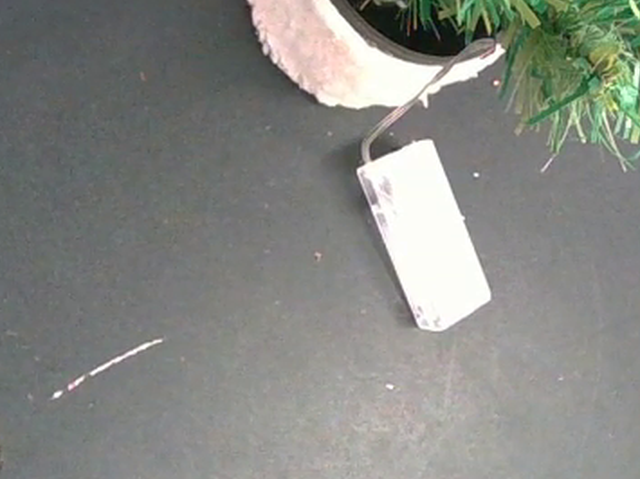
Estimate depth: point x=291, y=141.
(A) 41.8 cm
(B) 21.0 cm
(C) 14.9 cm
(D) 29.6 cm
(D) 29.6 cm
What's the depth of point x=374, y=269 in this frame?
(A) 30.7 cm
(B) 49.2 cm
(A) 30.7 cm
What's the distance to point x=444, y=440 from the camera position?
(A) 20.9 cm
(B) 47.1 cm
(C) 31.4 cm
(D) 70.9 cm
(C) 31.4 cm
